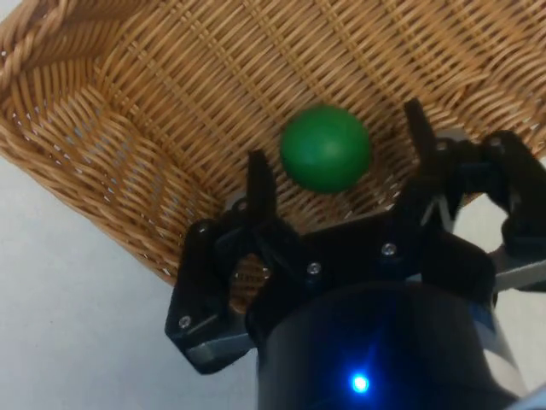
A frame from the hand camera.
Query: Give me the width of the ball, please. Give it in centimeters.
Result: around 4.2 centimetres
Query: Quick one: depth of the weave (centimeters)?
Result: around 26.5 centimetres
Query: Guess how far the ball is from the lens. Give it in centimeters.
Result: around 23.3 centimetres
